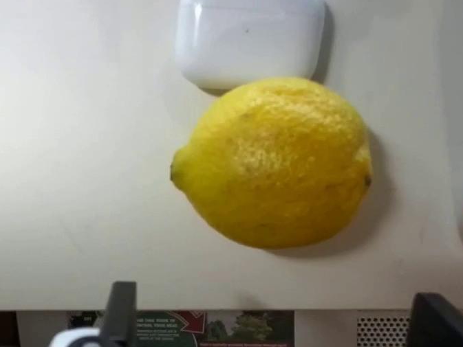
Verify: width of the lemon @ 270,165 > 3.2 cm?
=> yes
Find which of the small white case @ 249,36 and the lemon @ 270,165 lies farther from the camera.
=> the small white case
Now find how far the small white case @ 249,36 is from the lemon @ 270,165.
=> approx. 6.5 cm
